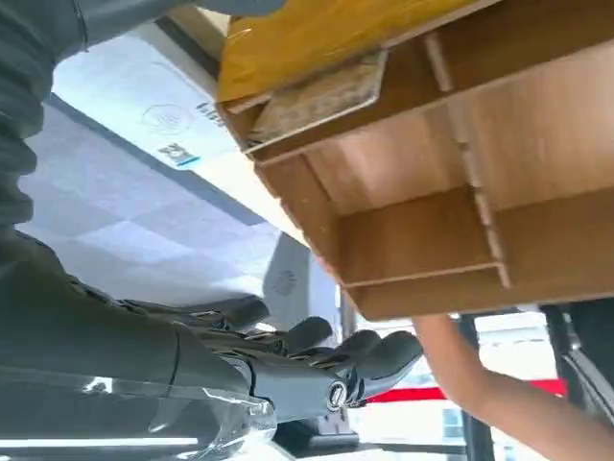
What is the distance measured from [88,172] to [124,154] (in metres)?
0.270

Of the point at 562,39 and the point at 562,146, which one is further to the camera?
the point at 562,146

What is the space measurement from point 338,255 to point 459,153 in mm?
100

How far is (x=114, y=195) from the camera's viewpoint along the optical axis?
204.5 cm

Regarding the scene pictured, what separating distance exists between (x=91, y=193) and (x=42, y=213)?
17.44 inches

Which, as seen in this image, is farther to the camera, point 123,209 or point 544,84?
point 123,209

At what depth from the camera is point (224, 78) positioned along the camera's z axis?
0.207 metres

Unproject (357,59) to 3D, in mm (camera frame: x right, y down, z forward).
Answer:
(20, -69, 167)

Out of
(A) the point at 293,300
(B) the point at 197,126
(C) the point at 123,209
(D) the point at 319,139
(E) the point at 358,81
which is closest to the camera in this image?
(E) the point at 358,81

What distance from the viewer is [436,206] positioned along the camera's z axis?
0.863 ft

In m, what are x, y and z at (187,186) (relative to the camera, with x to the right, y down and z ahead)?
(-0.561, -0.205, 1.960)

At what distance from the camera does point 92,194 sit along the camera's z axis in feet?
6.728

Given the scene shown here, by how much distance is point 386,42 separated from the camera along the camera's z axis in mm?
161

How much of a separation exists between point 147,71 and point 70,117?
1.541 meters

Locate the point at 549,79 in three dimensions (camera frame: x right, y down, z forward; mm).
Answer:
(120, -75, 202)

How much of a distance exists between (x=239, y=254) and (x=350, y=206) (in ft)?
8.218

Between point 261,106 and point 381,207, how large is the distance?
0.117m

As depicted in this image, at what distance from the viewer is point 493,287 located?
24.9cm

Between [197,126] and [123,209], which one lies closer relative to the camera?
[197,126]

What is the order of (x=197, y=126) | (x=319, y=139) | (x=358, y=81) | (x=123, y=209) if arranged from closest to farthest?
(x=358, y=81)
(x=319, y=139)
(x=197, y=126)
(x=123, y=209)

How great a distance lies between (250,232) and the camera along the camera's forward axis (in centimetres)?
241.4

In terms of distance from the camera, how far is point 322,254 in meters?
0.262

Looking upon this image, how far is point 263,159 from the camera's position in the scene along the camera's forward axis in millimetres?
215
